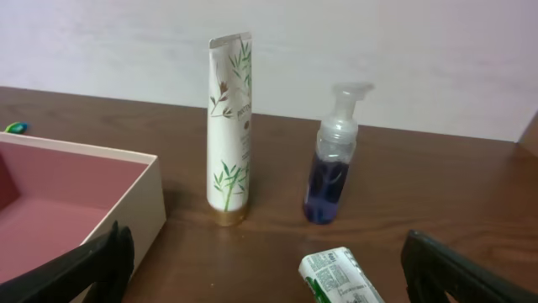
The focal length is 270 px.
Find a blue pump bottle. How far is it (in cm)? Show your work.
Position in the image: (330, 160)
Opposite edges: (316, 146), (351, 156)
Apparent span = √((351 − 316)² + (156 − 146)²) = 36 px
Actual span ≈ 4.0 cm
Distance from the camera = focal length × actual span / apparent span = 270 × 4.0 / 36 = 30.0 cm
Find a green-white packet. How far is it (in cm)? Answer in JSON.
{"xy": [340, 277], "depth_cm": 24.4}
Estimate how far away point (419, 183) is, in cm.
43.8
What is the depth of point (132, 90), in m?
0.606
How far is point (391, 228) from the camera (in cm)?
34.6
